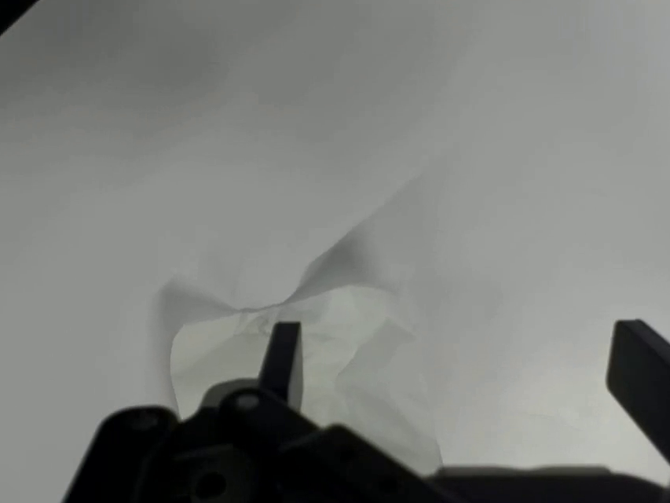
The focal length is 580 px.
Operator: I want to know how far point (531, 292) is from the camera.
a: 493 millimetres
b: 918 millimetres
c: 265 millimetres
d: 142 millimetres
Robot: c
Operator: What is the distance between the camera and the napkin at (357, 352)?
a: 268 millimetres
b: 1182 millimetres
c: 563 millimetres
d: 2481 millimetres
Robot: a
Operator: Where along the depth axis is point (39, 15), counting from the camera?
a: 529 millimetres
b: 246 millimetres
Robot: b
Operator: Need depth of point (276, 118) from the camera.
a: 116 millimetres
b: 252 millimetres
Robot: b
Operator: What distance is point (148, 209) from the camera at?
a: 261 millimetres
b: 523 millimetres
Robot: a
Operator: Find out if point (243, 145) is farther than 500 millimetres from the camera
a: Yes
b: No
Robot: b
